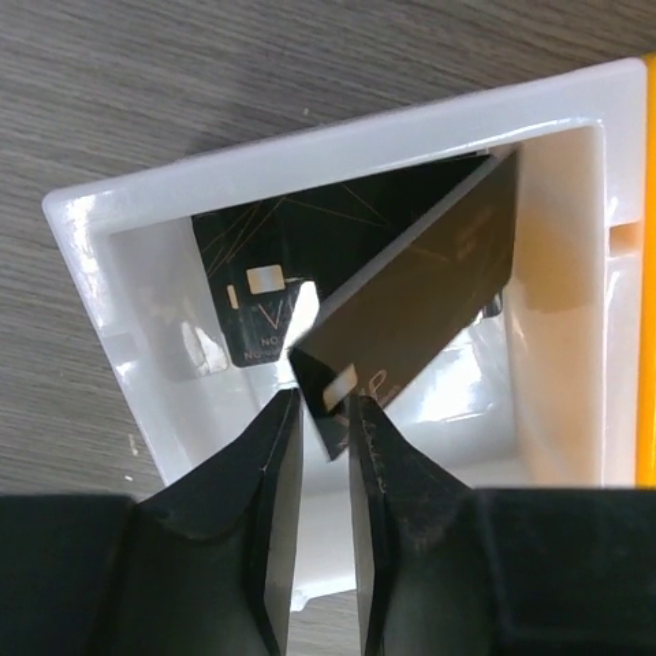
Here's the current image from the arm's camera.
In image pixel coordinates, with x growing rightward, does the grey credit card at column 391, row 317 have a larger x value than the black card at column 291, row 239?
Yes.
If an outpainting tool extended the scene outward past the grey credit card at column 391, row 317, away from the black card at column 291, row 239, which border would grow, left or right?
Right.
